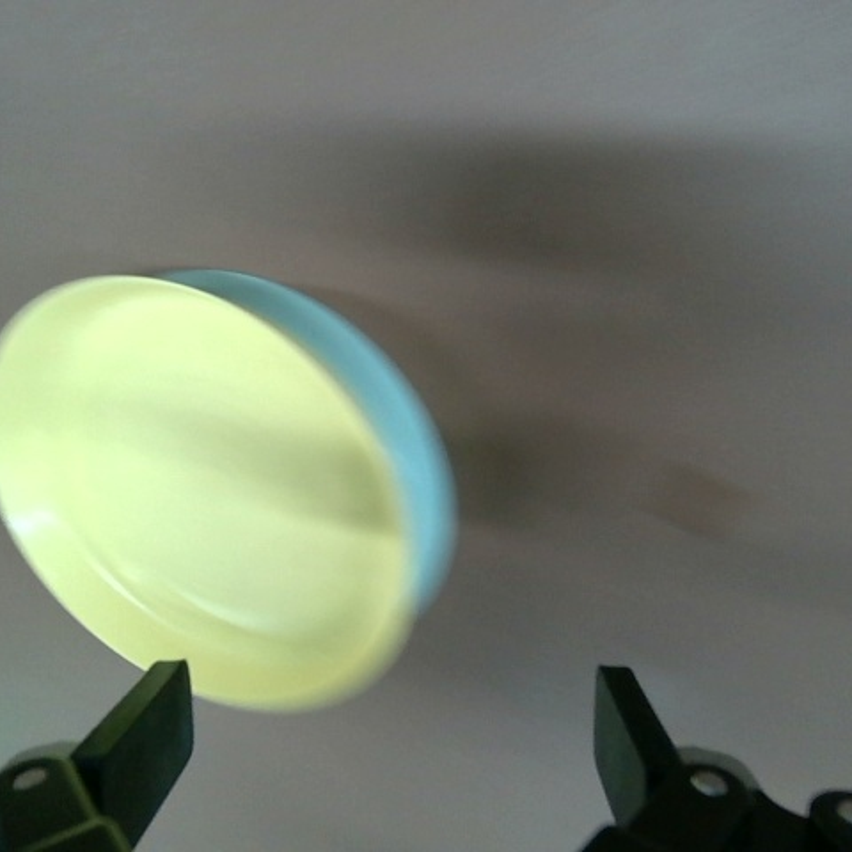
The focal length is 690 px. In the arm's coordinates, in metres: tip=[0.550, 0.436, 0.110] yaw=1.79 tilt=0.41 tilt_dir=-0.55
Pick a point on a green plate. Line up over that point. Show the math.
Green plate: pixel (419, 451)
Spot straight below the gripper: (496, 473)
Error right in the image ≈ -0.026 m
Error up in the image ≈ 0.013 m
Image right, in the arm's axes = (cos(yaw), sin(yaw)) = (cos(1.79), sin(1.79)) = (-0.217, 0.976)
Image up, in the arm's axes = (-sin(yaw), cos(yaw)) = (-0.976, -0.217)
Move = error right × image right + error up × image up = -0.026 × (-0.217, 0.976) + 0.013 × (-0.976, -0.217) = (-0.007, -0.028) m
Goal = tip + move = (0.550, 0.436) + (-0.007, -0.028) = (0.543, 0.408) m
Distance to move = √((-0.007)² + (-0.028)²) = 0.029 m
Lined up before moving (within 0.02 m)? 0.029 ≥ 0.02, so no
